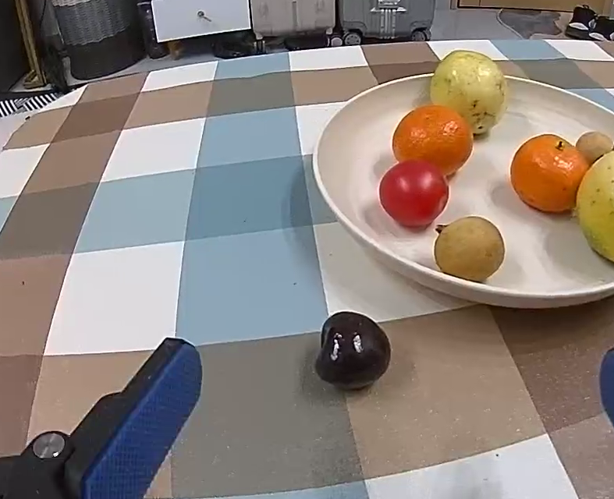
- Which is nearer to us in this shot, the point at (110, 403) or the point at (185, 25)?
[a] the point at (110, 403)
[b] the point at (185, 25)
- [a]
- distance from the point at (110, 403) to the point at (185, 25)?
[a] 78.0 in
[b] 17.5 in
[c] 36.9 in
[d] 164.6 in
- [a]
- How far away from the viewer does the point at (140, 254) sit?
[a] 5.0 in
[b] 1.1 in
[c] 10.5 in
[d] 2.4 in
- [c]
